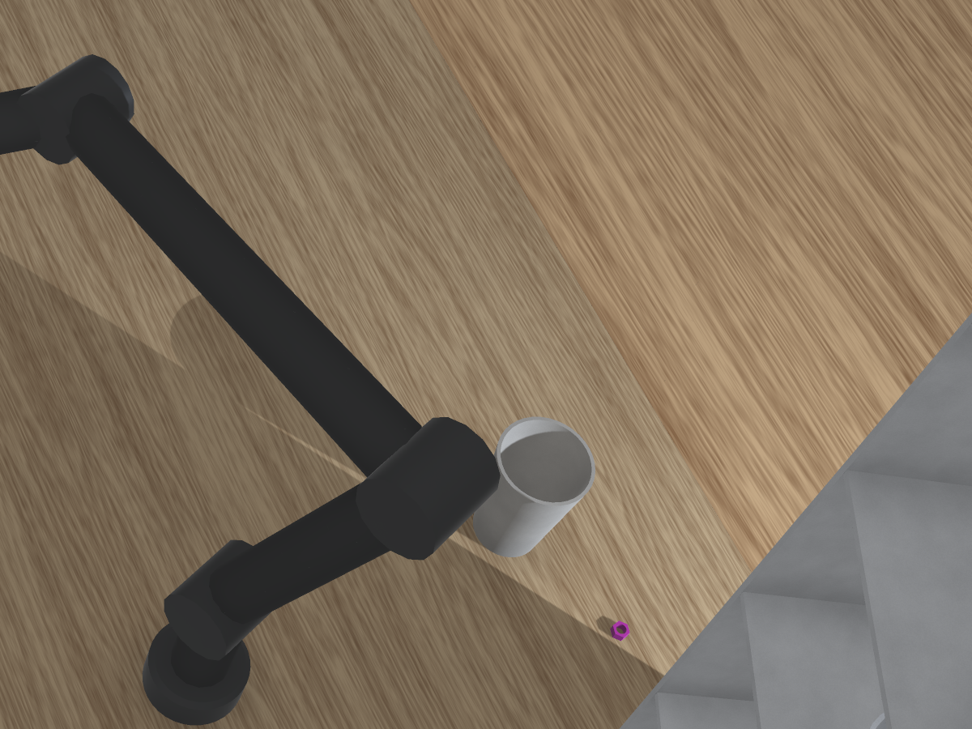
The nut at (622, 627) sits 1.5 meters from the camera.
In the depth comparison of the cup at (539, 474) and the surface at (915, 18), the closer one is the cup at (539, 474).
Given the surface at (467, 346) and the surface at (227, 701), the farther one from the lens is the surface at (467, 346).
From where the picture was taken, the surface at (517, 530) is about 1.5 meters away.
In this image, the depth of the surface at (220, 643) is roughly 1.3 meters.
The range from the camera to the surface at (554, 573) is 1.6 meters.
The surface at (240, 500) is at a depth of 1.5 meters.
